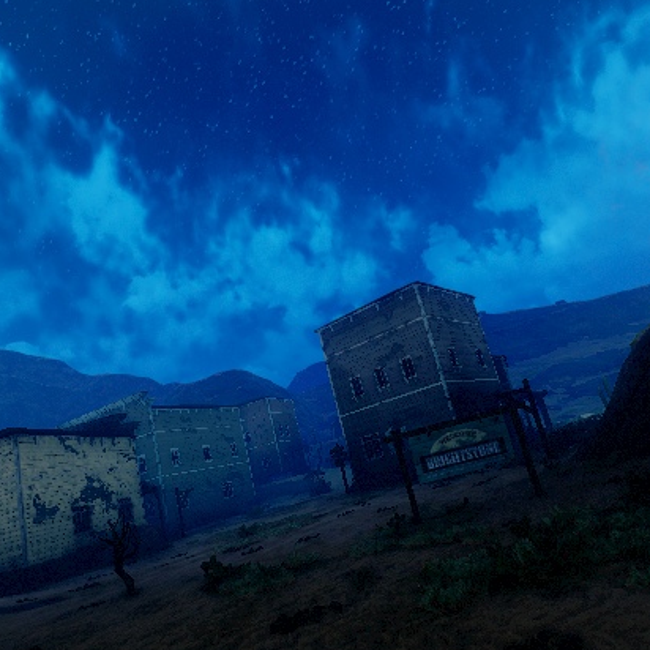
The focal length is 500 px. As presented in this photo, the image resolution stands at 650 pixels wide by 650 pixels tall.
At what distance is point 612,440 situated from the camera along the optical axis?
1297cm

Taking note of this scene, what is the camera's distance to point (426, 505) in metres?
15.2

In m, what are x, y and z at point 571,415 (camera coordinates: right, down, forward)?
(35.09, 13.16, 69.52)

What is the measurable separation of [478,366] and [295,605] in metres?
27.6

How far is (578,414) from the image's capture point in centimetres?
6961

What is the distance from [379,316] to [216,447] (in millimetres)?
27947

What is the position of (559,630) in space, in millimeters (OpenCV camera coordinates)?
(1965, 2569, 4039)

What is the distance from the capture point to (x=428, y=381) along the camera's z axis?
95.0 feet

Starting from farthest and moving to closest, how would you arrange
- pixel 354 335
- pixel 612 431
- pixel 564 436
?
1. pixel 354 335
2. pixel 564 436
3. pixel 612 431

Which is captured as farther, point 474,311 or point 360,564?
point 474,311

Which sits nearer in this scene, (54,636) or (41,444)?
(54,636)

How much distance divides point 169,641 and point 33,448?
72.7 ft

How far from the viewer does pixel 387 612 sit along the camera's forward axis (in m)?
5.72

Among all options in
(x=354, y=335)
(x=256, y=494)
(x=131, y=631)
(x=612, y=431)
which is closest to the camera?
(x=131, y=631)

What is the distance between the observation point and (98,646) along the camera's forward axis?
7998 millimetres

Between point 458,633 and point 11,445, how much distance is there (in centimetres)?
2580

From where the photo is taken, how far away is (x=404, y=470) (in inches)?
475

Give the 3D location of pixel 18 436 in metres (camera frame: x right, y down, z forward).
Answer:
(-14.67, 5.48, 24.73)

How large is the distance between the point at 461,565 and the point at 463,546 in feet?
6.69

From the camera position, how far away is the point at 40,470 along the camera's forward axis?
25425 millimetres

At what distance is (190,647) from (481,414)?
317 inches

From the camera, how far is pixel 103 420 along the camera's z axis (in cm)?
3444
